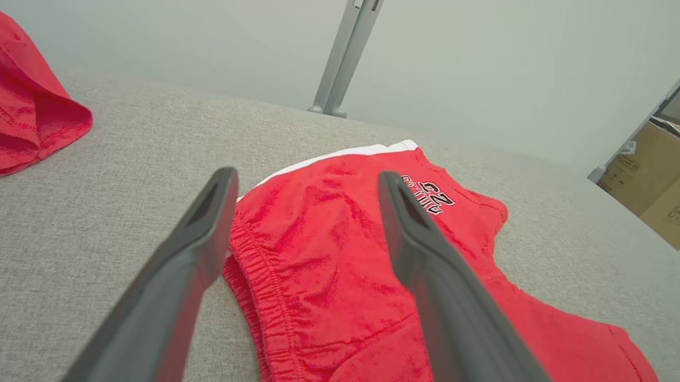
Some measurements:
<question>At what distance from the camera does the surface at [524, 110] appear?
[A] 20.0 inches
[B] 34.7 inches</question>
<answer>[B]</answer>
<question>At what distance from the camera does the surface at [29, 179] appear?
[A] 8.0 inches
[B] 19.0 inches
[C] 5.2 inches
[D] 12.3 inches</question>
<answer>[A]</answer>
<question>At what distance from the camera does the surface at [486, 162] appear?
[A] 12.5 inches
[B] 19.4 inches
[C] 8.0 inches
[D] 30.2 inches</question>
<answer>[B]</answer>
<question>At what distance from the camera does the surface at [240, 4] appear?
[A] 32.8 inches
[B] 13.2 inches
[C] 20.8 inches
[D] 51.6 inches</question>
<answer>[C]</answer>
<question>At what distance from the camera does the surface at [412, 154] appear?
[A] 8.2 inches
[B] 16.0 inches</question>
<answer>[B]</answer>
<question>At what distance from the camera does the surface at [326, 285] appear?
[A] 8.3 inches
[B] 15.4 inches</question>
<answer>[A]</answer>
